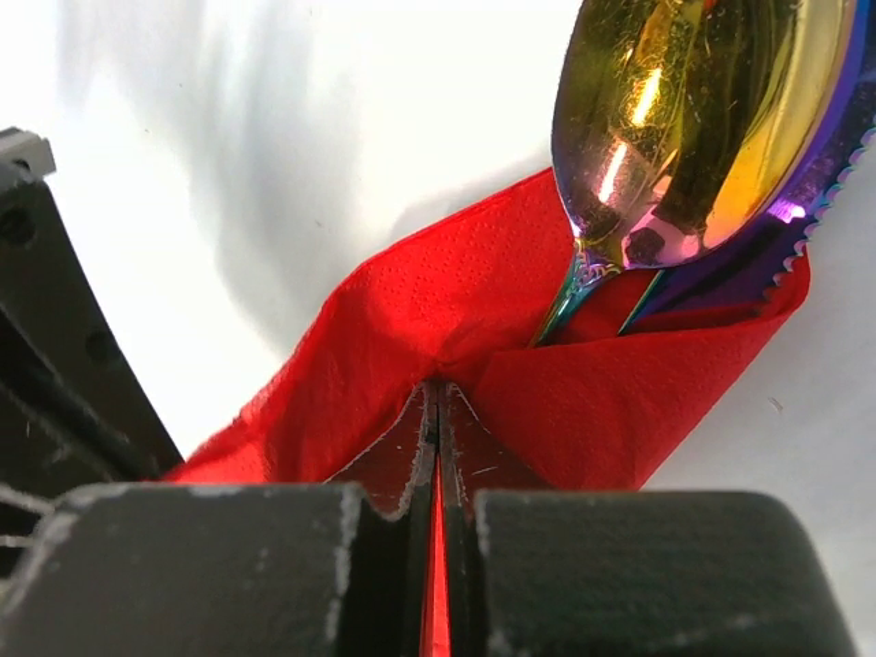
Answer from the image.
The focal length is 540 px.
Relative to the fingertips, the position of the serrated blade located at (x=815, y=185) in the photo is higher.
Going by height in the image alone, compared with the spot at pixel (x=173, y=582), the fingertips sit higher.
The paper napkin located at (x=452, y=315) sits 5.3 inches from the camera.
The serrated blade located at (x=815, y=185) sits 3.8 inches from the gripper's fingertips.
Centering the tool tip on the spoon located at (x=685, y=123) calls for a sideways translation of 1.6 inches right.
